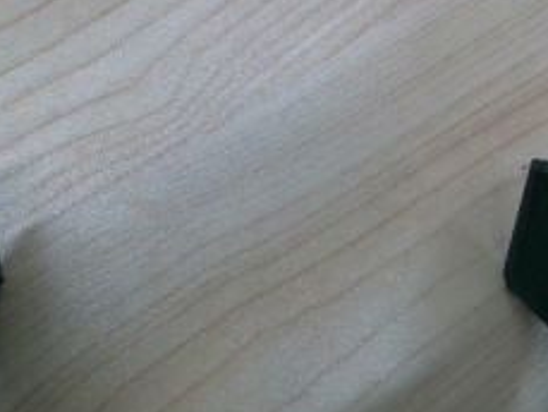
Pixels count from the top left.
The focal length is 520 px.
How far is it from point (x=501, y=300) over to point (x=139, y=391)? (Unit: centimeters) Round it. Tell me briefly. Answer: Approximately 7 cm.
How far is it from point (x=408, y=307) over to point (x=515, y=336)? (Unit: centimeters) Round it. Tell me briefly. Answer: Approximately 2 cm.
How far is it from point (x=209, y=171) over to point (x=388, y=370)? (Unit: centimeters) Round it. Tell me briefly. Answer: Approximately 5 cm.
